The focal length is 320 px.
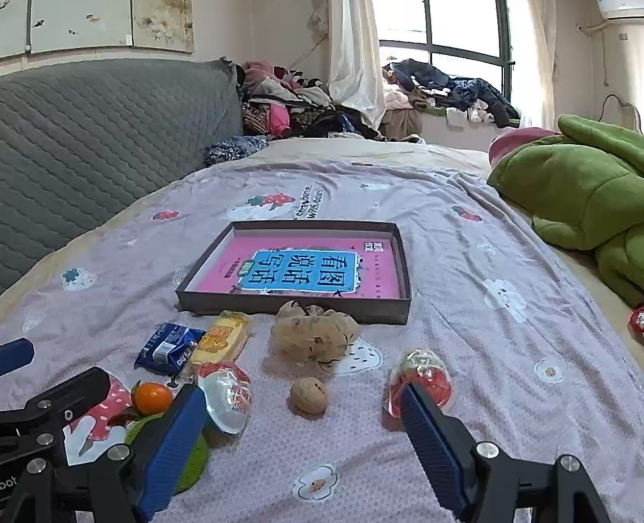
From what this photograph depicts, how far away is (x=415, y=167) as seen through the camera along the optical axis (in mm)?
1039

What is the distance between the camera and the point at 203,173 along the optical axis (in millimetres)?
1054

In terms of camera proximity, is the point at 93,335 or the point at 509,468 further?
the point at 93,335

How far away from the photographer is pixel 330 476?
0.18 metres

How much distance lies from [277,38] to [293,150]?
1.80 m

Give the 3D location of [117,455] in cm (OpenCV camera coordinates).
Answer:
(-5.5, 5.0, 5.8)

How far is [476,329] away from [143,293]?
0.46 m

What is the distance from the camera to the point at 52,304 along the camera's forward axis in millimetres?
384

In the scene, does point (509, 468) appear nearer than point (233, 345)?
Yes

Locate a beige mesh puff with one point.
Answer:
(316, 335)

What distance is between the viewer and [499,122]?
2.38 m

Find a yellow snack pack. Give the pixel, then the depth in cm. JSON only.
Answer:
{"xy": [221, 343], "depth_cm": 30.3}

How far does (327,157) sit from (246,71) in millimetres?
1189

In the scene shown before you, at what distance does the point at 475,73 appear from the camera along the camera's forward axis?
8.913ft

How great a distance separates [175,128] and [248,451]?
133.3 cm

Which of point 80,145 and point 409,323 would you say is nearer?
point 409,323

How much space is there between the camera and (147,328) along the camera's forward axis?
0.35 meters

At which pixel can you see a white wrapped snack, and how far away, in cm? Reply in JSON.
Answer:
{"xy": [227, 397], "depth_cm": 21.2}

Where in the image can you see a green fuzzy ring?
(193, 458)

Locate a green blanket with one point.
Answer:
(625, 213)

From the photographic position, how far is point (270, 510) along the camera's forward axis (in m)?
0.16

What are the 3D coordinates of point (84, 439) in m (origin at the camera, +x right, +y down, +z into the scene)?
(-0.234, 0.166, 0.203)

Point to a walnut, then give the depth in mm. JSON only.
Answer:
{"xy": [309, 395], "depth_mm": 242}
